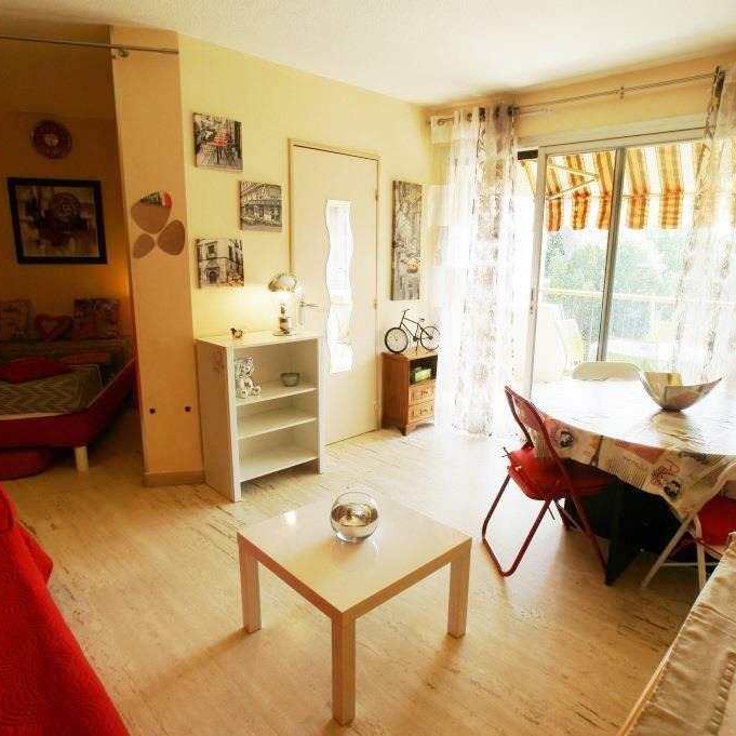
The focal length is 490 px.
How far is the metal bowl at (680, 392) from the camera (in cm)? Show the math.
Opposite edges: (639, 373), (720, 382)
Real size ≈ 33.4 cm
Apparent size = √((720 − 639)² + (382 − 373)²) = 81 px
Distance from the camera = focal length × real size ÷ apparent size = 490 × 33.4 ÷ 81 = 202.0 cm
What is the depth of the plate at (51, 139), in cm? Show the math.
Opposite edges: (30, 139), (73, 139)
Real size ≈ 37.3 cm
Apparent size = 73 − 30 = 43 px
Distance from the camera = focal length × real size ÷ apparent size = 490 × 37.3 ÷ 43 = 425.0 cm
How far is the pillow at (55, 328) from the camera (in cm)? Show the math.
Opposite edges: (33, 325), (73, 326)
Real size ≈ 36.7 cm
Apparent size = √((73 − 33)² + (326 − 325)²) = 40 px
Distance from the camera = focal length × real size ÷ apparent size = 490 × 36.7 ÷ 40 = 449.6 cm
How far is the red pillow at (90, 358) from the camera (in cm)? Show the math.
Opposite edges: (61, 359), (112, 357)
Real size ≈ 42.5 cm
Apparent size = √((112 − 61)² + (359 − 357)²) = 51 px
Distance from the camera = focal length × real size ÷ apparent size = 490 × 42.5 ÷ 51 = 408.3 cm
